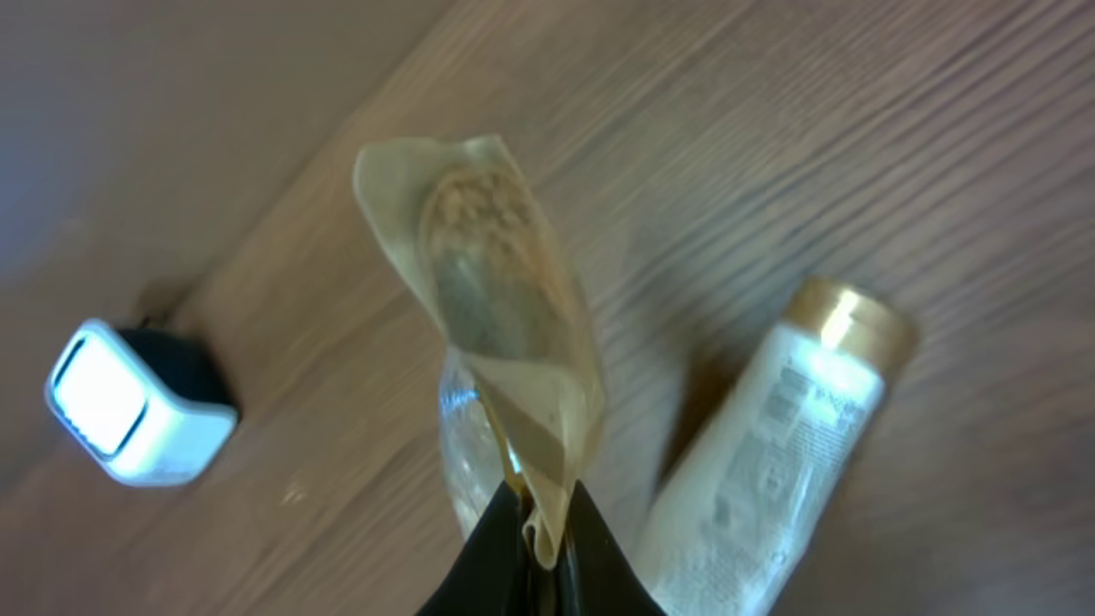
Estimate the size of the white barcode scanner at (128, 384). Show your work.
Real span ~ 14.4 cm
Edge pixels: (76, 332), (207, 463)
Span in the image = sqrt((207 - 76)**2 + (463 - 332)**2) = 185 px
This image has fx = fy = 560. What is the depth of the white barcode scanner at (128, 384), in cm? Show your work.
Distance from the camera = focal length * real span / span in the image = 560 * 14.4 / 185 = 43.6 cm
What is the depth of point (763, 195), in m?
0.284
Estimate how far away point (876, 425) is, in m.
0.248
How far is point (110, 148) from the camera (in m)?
0.375
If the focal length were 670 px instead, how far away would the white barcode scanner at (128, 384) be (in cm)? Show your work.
Distance from the camera = focal length * real span / span in the image = 670 * 14.4 / 185 = 52.2 cm
